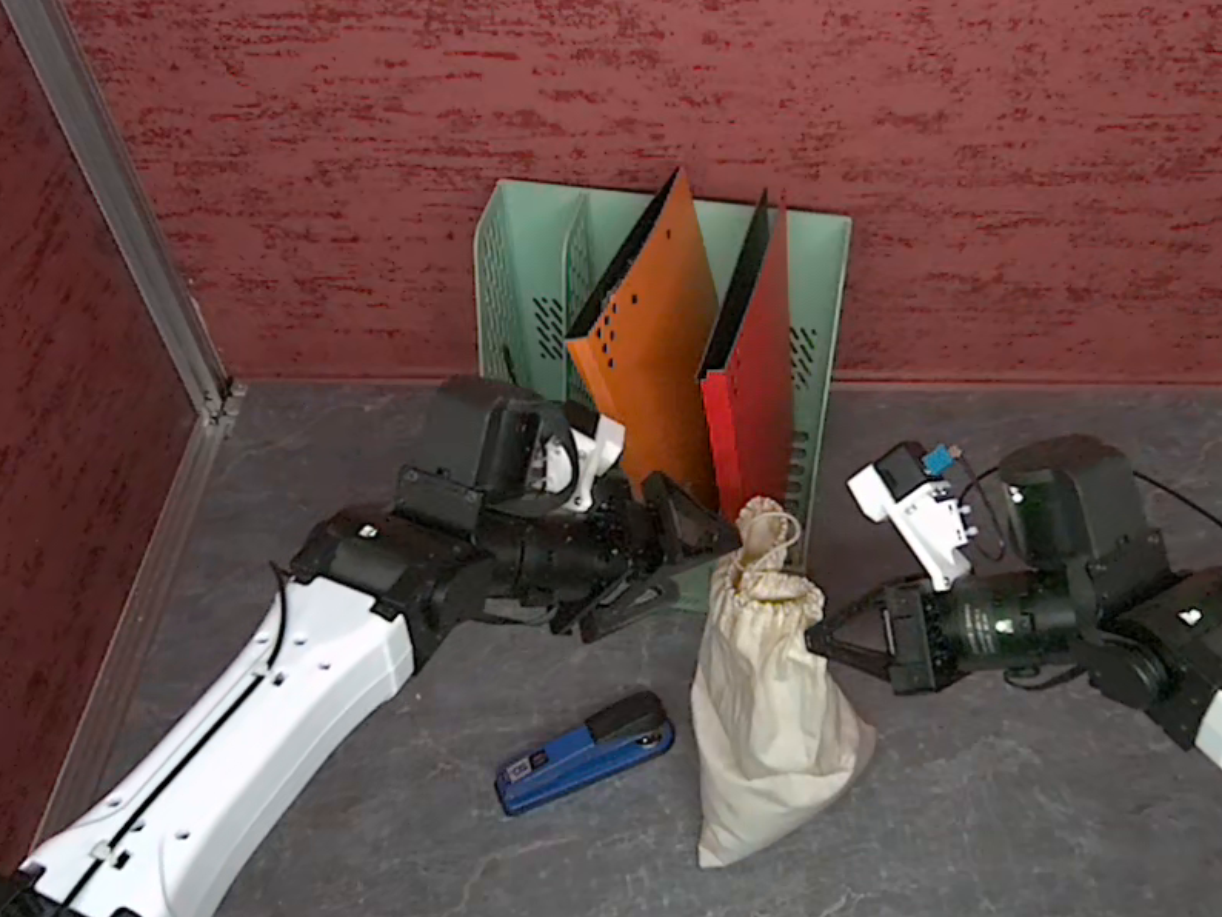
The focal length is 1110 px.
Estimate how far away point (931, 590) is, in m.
0.66
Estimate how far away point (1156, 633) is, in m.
0.54
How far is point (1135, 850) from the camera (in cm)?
91.1
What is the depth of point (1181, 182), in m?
1.07
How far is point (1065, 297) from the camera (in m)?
1.18
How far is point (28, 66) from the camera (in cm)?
94.0
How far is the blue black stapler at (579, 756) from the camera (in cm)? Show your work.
Edges: (495, 798), (663, 714)
True size ≈ 15.4 cm
Size in the image = sqrt((663 - 495)^2 + (798 - 714)^2) = 188 px
Depth = focal length * true size / size in the image = 1110 * 15.4 / 188 = 90.9 cm
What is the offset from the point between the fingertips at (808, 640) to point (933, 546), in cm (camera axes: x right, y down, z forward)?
6.9, -6.4, -5.7
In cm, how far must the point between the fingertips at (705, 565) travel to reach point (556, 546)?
13.5
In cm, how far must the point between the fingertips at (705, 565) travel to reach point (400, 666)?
26.3
